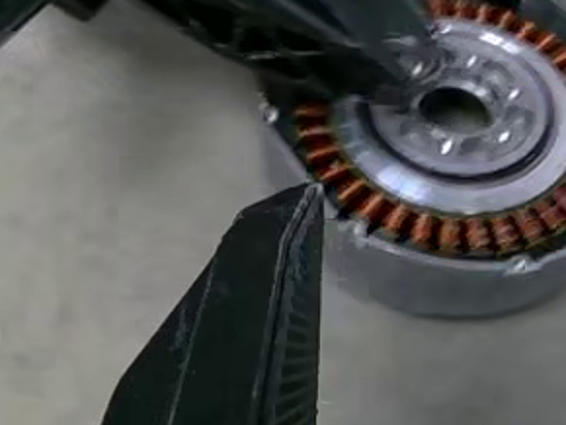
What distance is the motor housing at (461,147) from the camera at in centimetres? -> 17.3
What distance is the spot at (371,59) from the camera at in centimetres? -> 16.1
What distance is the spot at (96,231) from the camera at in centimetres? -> 18.6
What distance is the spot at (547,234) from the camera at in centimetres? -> 16.5
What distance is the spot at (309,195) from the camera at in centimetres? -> 9.2
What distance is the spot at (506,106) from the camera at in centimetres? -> 18.0
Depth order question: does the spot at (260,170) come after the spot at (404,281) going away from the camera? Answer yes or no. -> yes
